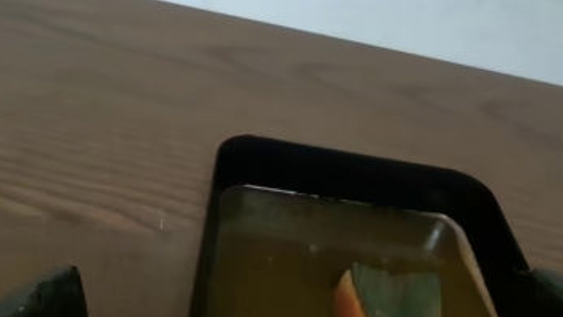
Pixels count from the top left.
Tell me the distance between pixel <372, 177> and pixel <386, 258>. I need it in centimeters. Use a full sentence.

The Euclidean distance from pixel <372, 177> to pixel <386, 258> measures 5.4 cm.

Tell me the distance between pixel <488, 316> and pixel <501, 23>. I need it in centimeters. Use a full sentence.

The Euclidean distance from pixel <488, 316> to pixel <501, 23> measures 39.7 cm.

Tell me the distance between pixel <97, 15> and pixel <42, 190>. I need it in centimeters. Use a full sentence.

The Euclidean distance from pixel <97, 15> to pixel <42, 190> measures 25.5 cm.

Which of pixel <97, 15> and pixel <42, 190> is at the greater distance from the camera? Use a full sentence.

Comparing how far pixel <97, 15> and pixel <42, 190> are from the camera, the farther is pixel <97, 15>.

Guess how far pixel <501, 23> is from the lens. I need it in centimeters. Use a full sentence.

The camera's distance to pixel <501, 23> comes out to 58.9 cm.

